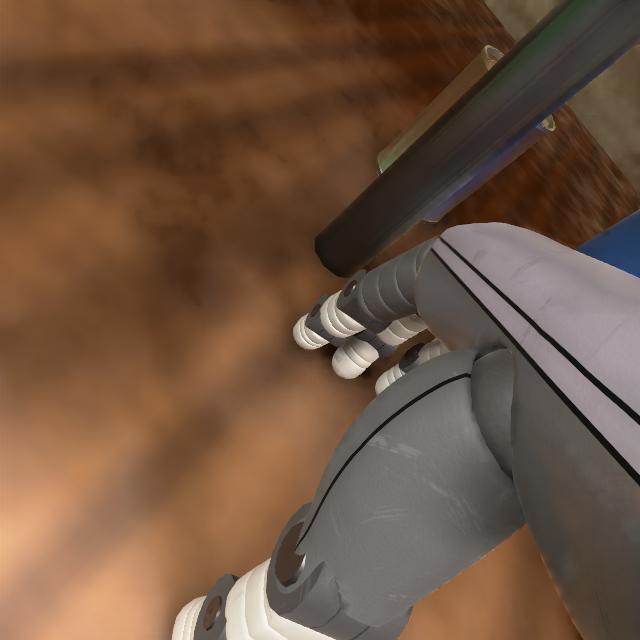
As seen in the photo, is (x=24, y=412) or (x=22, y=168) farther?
(x=22, y=168)

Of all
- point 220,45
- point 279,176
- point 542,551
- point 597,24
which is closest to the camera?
point 542,551

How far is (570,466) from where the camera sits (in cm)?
5.6

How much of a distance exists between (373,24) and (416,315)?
39.6 cm

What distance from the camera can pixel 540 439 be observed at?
6.1 cm

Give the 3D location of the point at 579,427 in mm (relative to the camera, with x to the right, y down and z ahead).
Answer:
(29, 12, 57)

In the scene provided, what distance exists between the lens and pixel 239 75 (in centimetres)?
28.4

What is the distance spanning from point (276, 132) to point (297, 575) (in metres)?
0.241

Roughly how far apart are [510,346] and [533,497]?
0.022m

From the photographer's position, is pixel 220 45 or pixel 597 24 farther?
pixel 220 45

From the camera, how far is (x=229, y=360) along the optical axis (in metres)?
0.185

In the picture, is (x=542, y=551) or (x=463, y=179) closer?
(x=542, y=551)

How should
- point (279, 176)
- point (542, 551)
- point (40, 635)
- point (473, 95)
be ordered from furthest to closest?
point (279, 176) → point (473, 95) → point (40, 635) → point (542, 551)

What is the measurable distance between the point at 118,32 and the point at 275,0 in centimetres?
16.8

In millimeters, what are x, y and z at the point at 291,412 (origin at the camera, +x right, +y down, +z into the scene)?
(-11, 35, 191)

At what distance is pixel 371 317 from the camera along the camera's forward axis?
15.9 centimetres

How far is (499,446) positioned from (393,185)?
0.160 m

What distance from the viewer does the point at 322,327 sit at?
0.185 m

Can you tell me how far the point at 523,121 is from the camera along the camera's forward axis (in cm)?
18.2

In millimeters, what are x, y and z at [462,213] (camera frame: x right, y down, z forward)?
(108, -80, 385)

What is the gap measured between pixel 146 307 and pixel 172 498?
2.52 inches

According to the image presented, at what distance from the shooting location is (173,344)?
0.174 m

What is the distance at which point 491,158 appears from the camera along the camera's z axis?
197 mm
